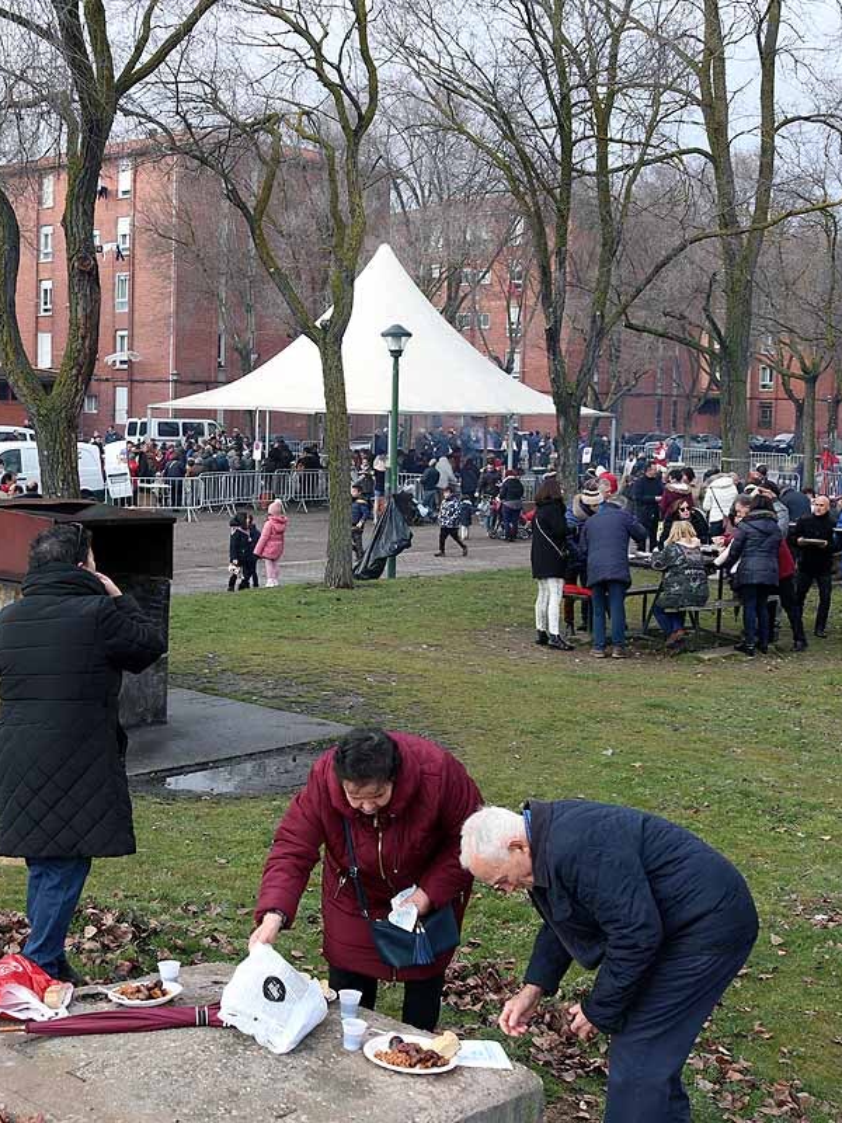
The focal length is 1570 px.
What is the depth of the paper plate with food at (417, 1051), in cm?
484.8
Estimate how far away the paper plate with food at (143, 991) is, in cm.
535.5
